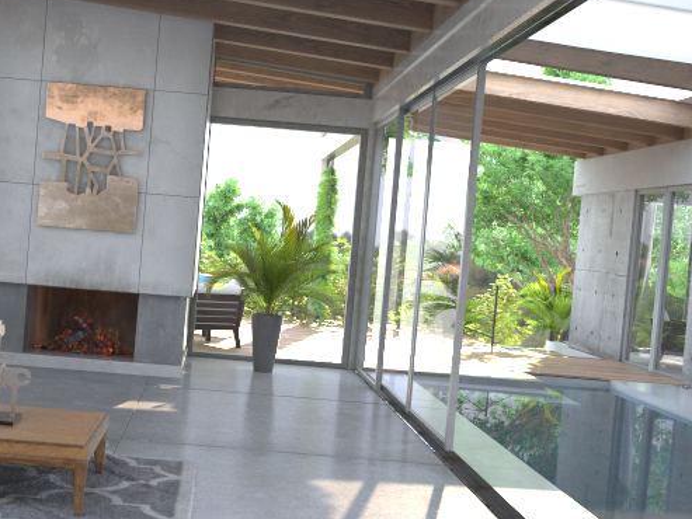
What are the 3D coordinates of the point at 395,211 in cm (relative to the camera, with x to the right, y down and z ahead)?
(46, -46, 1208)

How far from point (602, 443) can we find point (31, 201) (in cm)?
553

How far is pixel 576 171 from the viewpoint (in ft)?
69.7

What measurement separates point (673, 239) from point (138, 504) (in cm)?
1195

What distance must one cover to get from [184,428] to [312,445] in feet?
3.04

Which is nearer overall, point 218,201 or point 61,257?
point 61,257

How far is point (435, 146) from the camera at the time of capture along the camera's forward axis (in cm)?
1036

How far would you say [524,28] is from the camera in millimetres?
7395

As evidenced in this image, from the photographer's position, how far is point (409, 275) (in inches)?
440

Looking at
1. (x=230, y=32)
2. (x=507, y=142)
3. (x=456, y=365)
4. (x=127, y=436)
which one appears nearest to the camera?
(x=127, y=436)

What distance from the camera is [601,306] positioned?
19282 mm

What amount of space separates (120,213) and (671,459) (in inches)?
207

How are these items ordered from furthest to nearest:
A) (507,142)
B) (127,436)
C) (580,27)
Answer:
1. (507,142)
2. (580,27)
3. (127,436)

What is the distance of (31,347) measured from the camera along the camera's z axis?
478 inches

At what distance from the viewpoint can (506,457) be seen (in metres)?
8.83

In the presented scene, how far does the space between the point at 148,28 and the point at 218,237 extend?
2.98 metres

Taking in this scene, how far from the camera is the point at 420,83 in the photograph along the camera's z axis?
415 inches

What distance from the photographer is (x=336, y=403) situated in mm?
10896

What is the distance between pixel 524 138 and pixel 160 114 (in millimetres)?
9617

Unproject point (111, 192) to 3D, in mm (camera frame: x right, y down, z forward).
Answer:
(-2188, -625, 11488)

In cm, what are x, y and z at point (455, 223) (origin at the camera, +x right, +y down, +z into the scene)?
(79, -26, 923)

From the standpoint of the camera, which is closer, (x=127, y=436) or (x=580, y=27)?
(x=127, y=436)

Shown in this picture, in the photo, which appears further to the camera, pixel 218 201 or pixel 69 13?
pixel 218 201
